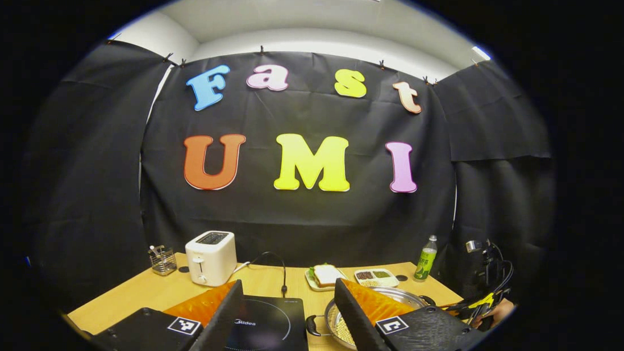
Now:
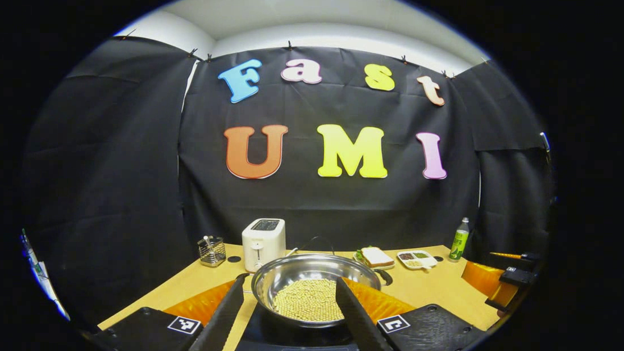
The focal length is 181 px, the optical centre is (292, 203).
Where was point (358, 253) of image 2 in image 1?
[310, 270]
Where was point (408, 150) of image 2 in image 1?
[375, 161]
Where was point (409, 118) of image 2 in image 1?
[379, 127]
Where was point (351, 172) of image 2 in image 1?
[309, 185]
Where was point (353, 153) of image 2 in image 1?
[313, 164]
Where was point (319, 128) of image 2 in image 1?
[279, 138]
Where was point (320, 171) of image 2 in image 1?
[276, 184]
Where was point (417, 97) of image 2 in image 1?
[391, 104]
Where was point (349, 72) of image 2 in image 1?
[318, 78]
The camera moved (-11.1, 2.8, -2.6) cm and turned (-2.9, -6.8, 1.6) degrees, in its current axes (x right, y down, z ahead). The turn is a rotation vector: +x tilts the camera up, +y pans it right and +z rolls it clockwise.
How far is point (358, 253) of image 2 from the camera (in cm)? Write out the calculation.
In image 1: (310, 270)
Lens distortion: too large to triangulate
Depth ~ 65.7 cm
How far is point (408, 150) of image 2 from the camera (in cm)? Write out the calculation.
In image 1: (375, 161)
Lens distortion: too large to triangulate
Depth ~ 75.8 cm
